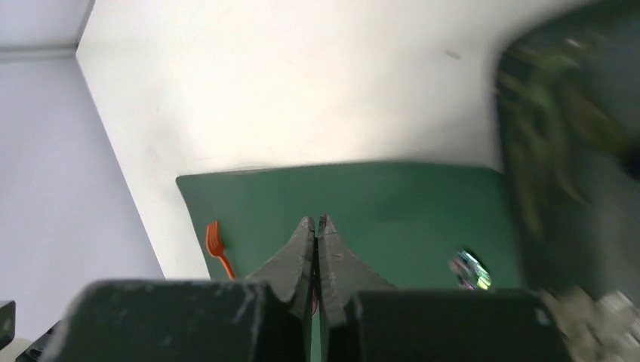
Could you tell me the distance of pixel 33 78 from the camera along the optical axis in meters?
0.640

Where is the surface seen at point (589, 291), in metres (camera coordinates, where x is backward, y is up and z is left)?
(-0.141, -0.047, -0.118)

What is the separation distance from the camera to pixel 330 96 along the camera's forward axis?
0.216 meters

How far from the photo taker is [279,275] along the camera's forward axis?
81mm

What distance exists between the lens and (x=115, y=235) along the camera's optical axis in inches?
29.25

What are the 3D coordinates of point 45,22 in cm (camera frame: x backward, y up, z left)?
(-52.5, 26.3, 44.6)

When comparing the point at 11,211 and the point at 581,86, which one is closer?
the point at 581,86

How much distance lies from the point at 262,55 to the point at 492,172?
0.602ft

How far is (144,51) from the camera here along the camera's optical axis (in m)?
0.405

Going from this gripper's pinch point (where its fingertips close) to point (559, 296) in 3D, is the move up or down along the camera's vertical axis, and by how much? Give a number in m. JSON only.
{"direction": "down", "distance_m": 0.034}

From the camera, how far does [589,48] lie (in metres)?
0.113

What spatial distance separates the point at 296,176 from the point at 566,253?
0.184 m

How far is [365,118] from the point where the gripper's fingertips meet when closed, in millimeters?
83

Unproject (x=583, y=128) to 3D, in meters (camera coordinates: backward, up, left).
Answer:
(-0.118, 0.020, -0.097)

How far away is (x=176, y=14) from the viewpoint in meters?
0.321

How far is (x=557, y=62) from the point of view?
0.120m

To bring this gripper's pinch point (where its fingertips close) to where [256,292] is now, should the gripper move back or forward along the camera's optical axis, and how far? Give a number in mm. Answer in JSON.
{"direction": "back", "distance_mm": 116}

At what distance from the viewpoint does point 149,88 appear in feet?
1.428

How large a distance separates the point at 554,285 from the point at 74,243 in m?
0.838

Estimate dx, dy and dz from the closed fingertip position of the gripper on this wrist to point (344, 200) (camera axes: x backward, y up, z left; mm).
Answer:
(-89, 6, -19)

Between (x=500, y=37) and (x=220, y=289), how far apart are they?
0.154m

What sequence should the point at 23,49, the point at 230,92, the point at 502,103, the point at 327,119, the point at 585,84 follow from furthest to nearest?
the point at 23,49 > the point at 230,92 > the point at 327,119 > the point at 502,103 > the point at 585,84

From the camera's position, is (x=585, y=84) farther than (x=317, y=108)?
No

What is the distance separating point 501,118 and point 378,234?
11.2cm

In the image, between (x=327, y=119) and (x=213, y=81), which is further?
(x=213, y=81)

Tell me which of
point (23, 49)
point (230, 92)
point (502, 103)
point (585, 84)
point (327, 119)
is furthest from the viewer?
point (23, 49)

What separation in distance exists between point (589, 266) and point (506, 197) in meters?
0.042
